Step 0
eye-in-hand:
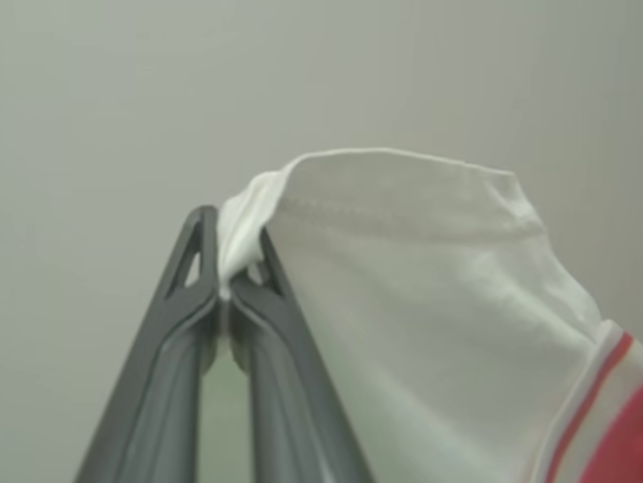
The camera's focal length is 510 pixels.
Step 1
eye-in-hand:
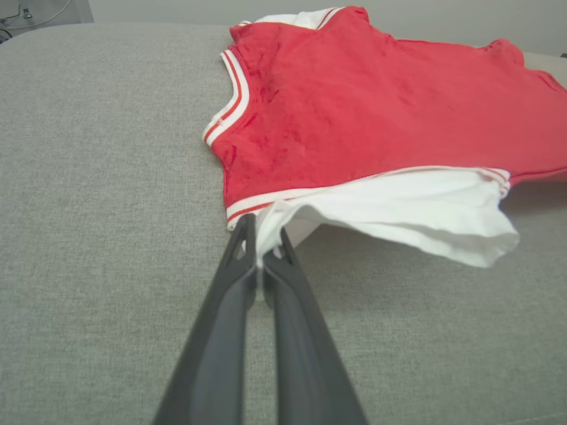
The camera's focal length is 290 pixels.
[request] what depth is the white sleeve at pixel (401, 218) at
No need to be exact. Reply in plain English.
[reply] The range from the camera to the white sleeve at pixel (401, 218) is 128 millimeters.
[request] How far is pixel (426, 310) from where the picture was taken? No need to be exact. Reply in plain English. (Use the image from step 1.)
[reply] Seen from the camera, pixel (426, 310) lies at a depth of 197 millimeters.
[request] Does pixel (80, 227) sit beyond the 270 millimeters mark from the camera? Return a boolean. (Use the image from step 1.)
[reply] False
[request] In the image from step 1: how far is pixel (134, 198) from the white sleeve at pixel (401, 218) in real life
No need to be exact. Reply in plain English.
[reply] The segment joining the white sleeve at pixel (401, 218) and pixel (134, 198) has a length of 174 millimeters.
